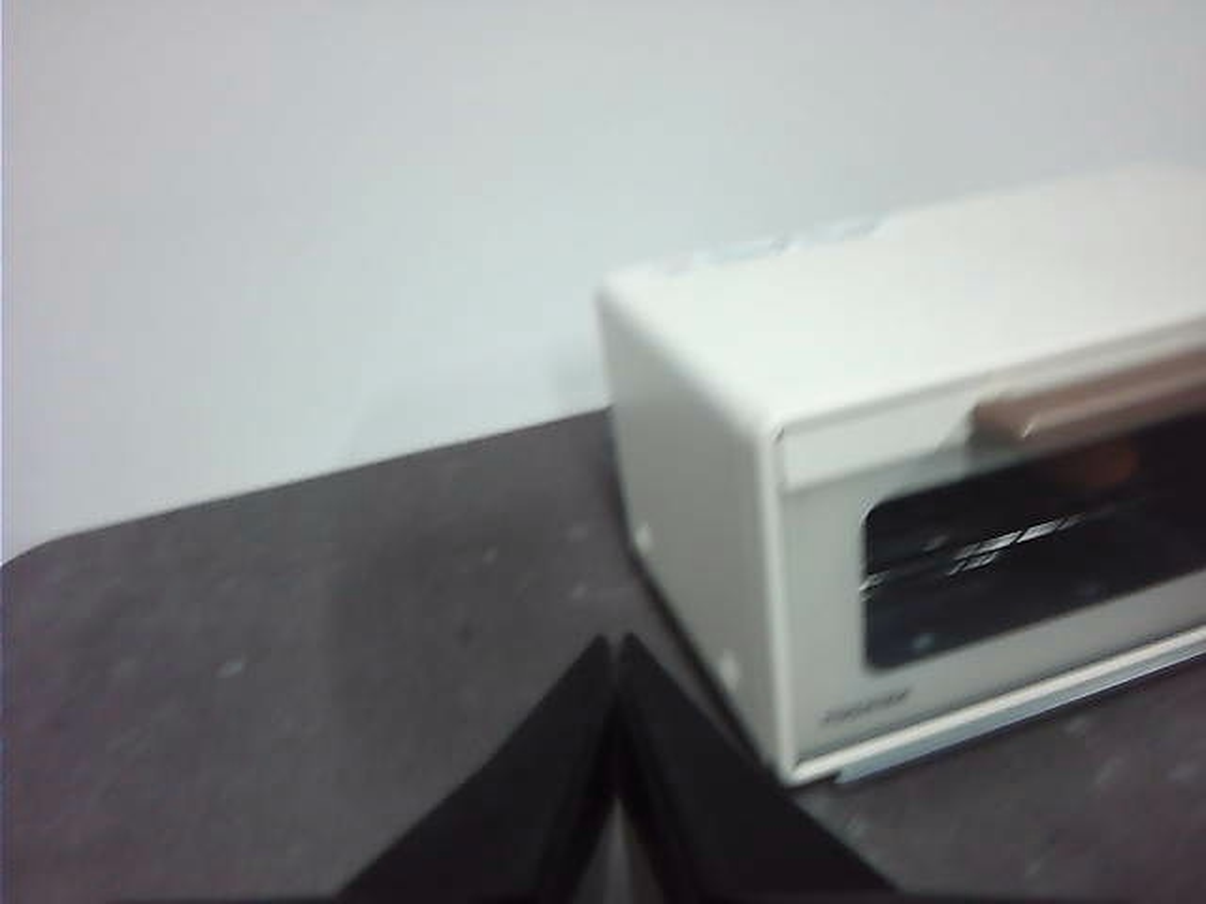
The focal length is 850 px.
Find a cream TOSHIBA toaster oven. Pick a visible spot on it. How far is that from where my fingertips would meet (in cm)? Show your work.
Where the fingertips would meet: at (624, 658), depth ~ 12.3 cm
Cream TOSHIBA toaster oven: at (717, 452), depth ~ 32.2 cm
Forward = object depth - fingertip depth = 32.2 - 12.3 = 19.9 cm
Right of the fingertips ~ 3.7 cm
Down from the fingertips ~ -3.0 cm
Straight-line distance = sqrt(forward**2 + right**2 + down**2) = sqrt(19.9**2 + 3.7**2 + (-3.0)**2) = 20.5 cm
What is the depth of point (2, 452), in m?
0.661
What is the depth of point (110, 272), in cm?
62.9
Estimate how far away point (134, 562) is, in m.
0.654
